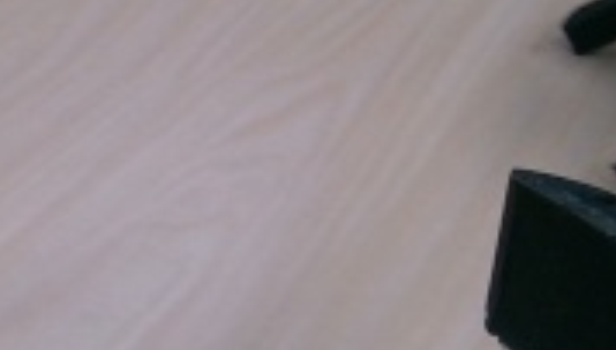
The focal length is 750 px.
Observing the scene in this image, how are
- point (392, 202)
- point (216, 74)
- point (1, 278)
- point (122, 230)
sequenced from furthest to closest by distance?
point (216, 74)
point (392, 202)
point (122, 230)
point (1, 278)

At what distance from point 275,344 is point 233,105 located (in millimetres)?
116

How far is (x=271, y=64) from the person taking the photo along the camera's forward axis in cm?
35.8

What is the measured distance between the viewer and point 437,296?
29.3 cm

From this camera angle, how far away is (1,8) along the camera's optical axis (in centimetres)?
34.8

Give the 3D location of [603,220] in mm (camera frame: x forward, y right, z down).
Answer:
(89, 31, 5)

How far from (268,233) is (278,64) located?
0.325 ft

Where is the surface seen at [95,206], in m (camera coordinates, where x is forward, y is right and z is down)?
(0.285, -0.083, 0.012)

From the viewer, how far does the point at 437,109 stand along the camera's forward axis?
0.360m

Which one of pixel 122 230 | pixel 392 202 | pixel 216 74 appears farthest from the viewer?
pixel 216 74

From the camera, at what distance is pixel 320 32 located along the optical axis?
38.0 cm

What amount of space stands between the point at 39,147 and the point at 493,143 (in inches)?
7.72

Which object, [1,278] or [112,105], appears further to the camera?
[112,105]

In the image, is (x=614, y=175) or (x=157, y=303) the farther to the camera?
(x=614, y=175)

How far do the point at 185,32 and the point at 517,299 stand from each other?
287 mm

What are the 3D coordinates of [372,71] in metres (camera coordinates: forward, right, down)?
(0.369, 0.028, -0.049)

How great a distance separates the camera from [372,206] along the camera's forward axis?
1.033 ft

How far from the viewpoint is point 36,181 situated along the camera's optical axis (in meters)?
0.286

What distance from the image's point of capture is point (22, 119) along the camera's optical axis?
1.001 feet

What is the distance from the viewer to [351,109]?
1.144 ft

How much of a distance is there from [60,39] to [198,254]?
13.5cm

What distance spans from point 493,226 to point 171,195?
0.420 feet

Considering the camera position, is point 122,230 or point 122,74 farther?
point 122,74
